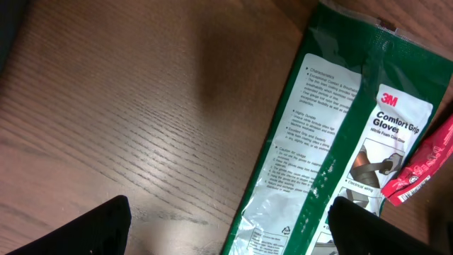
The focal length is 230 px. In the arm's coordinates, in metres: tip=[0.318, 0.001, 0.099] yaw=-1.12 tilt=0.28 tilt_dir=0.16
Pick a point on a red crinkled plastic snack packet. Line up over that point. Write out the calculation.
Red crinkled plastic snack packet: at (434, 151)
Going straight down, the gripper lands at: (217, 142)
Error right in the picture ≈ 0.192 m
Error up in the picture ≈ -0.006 m
Picture right, in the arm's axes = (cos(yaw), sin(yaw)) = (cos(-1.12), sin(-1.12)) = (0.436, -0.900)
Picture up, in the arm's axes = (-sin(yaw), cos(yaw)) = (0.900, 0.436)
Move = error right × picture right + error up × picture up = 0.192 × (0.436, -0.900) + (-0.006) × (0.900, 0.436) = (0.078, -0.175) m
Goal = tip + move = (0.318, 0.001) + (0.078, -0.175) = (0.396, -0.174) m
Length of the move = √(0.078² + (-0.175)²) = 0.192 m
Lined up already (within 0.02 m)? 0.192 ≥ 0.02, so no
